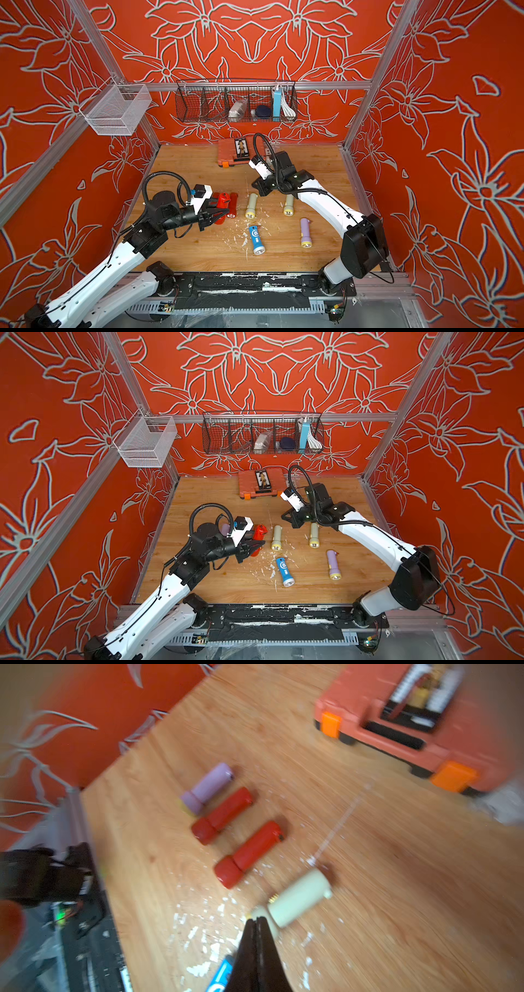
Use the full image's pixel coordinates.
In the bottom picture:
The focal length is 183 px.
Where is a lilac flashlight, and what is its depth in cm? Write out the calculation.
Location: (210, 787)
Edges: (187, 808), (229, 766)
Size in pixels = √((229 - 187)² + (808 - 766)²) = 59 px
Real size ≈ 11.2 cm
Depth = focal length × real size / size in pixels = 183 × 11.2 / 59 = 34.7 cm
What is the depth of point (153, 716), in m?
0.576
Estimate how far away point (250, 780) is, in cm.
38.1
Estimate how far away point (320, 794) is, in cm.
32.5
